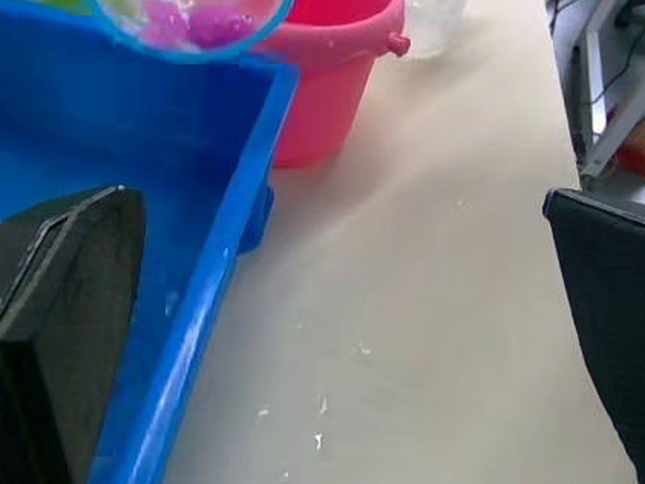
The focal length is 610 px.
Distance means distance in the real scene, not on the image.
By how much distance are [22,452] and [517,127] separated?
413mm

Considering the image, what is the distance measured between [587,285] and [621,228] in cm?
1.2

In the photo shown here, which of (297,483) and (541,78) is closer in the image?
(297,483)

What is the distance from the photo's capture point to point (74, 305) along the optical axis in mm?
66

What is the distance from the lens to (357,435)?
0.806ft

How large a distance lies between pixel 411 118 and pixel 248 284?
18.9 cm

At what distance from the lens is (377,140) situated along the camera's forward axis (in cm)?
38.7

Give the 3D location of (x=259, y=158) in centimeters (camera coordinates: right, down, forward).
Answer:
(-2.3, -3.1, 22.3)

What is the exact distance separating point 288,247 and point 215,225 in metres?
0.104

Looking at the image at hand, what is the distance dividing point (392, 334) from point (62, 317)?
9.12 inches

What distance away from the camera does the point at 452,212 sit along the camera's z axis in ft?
1.150

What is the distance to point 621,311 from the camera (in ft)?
0.254

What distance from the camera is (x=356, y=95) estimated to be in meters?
0.318

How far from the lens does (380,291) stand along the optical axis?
0.983 feet

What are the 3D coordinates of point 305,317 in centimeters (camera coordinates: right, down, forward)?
(-0.8, 3.5, 28.0)

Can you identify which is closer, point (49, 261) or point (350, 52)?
point (49, 261)

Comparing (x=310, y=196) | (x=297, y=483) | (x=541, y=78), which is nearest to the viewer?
(x=297, y=483)

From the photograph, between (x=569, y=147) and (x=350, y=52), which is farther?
(x=569, y=147)

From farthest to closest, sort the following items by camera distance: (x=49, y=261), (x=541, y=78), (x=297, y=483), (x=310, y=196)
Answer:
(x=541, y=78), (x=310, y=196), (x=297, y=483), (x=49, y=261)

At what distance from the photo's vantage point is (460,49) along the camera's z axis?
48.8 centimetres

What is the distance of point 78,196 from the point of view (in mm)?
79

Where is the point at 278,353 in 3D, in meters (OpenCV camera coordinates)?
(-0.020, 0.049, 0.265)

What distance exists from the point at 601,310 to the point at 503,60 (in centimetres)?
44.7
